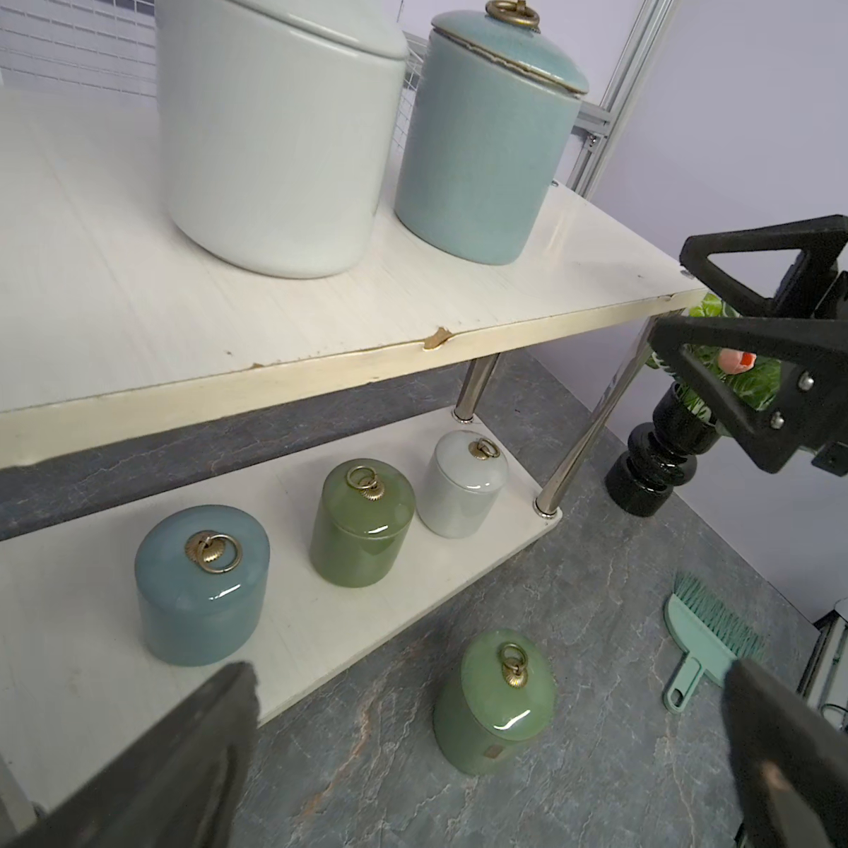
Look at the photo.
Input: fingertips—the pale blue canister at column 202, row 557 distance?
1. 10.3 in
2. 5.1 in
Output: 1
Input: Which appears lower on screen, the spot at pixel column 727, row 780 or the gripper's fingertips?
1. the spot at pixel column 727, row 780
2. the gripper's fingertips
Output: 1
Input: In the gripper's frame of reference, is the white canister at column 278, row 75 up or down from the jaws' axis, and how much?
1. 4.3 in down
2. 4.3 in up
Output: 2
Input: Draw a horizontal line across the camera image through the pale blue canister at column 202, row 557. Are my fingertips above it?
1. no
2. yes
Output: 1
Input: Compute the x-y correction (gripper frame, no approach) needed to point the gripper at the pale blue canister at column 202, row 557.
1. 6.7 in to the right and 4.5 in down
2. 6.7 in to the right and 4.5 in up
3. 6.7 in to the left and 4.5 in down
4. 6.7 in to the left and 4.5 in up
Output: 3
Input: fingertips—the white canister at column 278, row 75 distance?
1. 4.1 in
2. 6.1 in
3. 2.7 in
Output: 2
